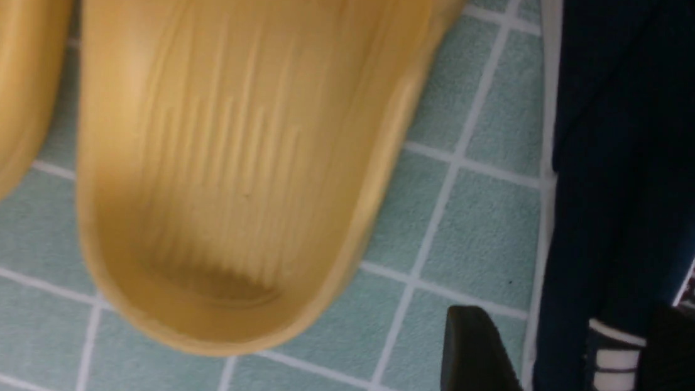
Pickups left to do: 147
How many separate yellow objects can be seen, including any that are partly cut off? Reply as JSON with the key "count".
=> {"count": 2}
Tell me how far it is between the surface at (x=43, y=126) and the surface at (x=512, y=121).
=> 13.6 cm
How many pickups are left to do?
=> 147 pickups
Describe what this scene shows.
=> The view looks down on a blue-green surface with a grid of pale lines, like tiles. Smooth yellow molded material with ridges is on the left, and something dark navy with white edging is on the right. A dark gripper tip pokes in at the bottom.
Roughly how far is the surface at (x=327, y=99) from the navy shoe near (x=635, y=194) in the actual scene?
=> 8.2 cm
